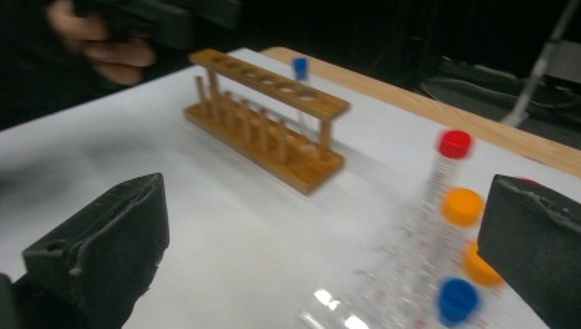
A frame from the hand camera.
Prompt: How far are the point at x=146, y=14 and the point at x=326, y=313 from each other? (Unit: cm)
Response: Looks like 24.9 cm.

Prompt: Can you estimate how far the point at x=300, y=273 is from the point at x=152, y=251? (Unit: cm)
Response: Approximately 20.8 cm.

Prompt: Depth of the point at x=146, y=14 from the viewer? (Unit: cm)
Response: It's roughly 20.8 cm from the lens.

